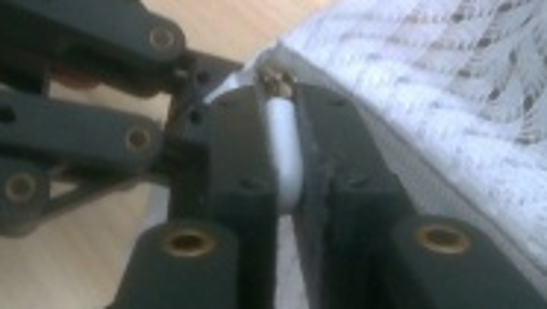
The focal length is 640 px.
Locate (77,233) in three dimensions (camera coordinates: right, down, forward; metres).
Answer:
(-0.060, 0.024, 0.195)

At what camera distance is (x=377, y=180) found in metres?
0.096

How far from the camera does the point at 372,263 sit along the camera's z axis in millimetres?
93

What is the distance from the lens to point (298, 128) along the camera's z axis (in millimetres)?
116

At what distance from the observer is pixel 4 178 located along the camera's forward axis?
0.294 feet

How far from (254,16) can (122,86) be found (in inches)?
3.07

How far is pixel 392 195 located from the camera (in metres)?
0.093

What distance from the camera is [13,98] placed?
0.300 ft

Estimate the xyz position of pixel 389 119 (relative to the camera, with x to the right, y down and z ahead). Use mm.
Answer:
(23, -8, 133)

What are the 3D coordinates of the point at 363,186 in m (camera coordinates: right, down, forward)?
(0.013, 0.004, 0.094)

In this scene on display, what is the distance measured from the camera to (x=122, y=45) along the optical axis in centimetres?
10.7

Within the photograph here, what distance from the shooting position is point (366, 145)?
10.5 cm

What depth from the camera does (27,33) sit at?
10.8cm
